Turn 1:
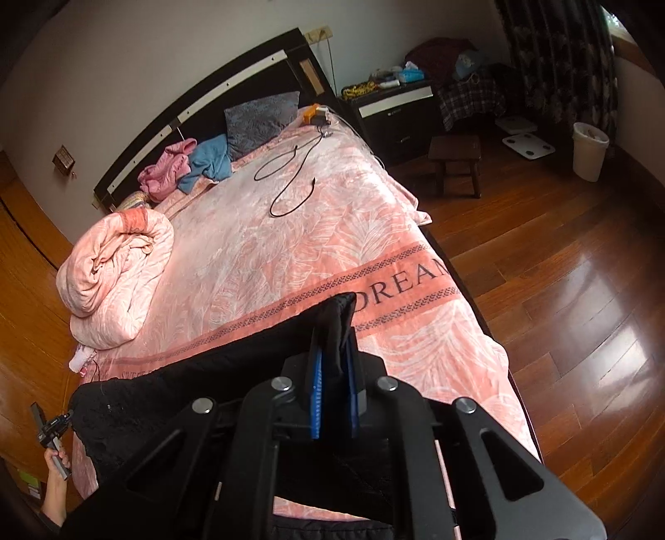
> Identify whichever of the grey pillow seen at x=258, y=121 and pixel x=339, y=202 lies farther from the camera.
The grey pillow seen at x=258, y=121 sits farther back.
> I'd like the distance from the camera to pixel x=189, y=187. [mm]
Roughly 1199 mm.
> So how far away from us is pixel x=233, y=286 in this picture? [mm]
Looks like 593 mm.
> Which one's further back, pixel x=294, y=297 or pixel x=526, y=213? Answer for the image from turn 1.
My answer is pixel x=526, y=213.
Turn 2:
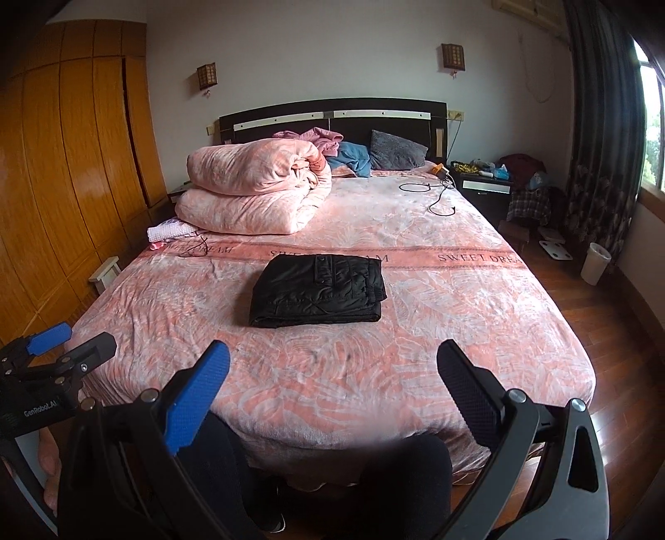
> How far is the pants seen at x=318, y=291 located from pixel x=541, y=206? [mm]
Approximately 2450 mm.
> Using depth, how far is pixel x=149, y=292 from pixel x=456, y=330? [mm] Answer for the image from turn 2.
The distance is about 994 mm.
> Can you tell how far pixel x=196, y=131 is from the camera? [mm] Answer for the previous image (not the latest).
About 1305 mm.
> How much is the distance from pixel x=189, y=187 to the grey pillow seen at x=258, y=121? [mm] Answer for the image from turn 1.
I'd say 526 mm.
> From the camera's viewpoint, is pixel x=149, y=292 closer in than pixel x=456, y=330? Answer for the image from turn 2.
No.
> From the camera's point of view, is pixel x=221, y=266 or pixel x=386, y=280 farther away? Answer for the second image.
Pixel x=221, y=266 is farther.
